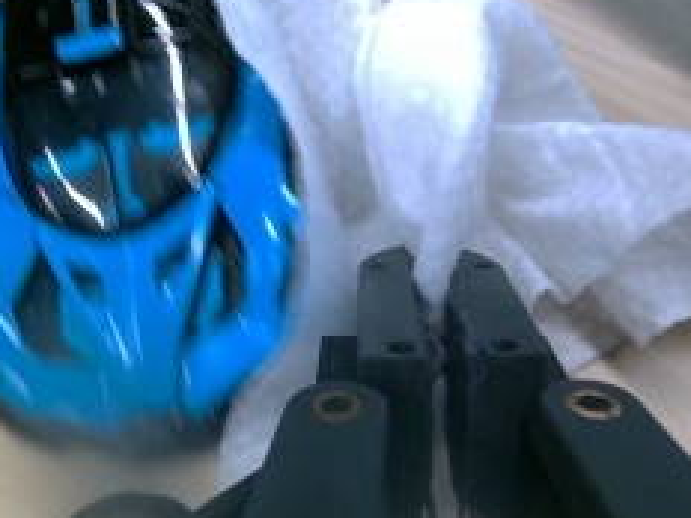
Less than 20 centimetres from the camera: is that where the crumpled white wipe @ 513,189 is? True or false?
true
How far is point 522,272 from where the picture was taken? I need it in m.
Point 522,272 appears at a camera distance of 0.094 metres.
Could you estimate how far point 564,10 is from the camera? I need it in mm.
In this image, the depth of point 564,10 is roughly 146 millimetres.
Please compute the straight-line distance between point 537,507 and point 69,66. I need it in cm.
The direct distance between point 537,507 and point 69,66 works out to 10.3 centimetres.
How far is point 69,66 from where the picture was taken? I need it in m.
Point 69,66 appears at a camera distance of 0.115 metres.
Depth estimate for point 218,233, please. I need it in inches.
The distance from the camera to point 218,233 is 4.2 inches.
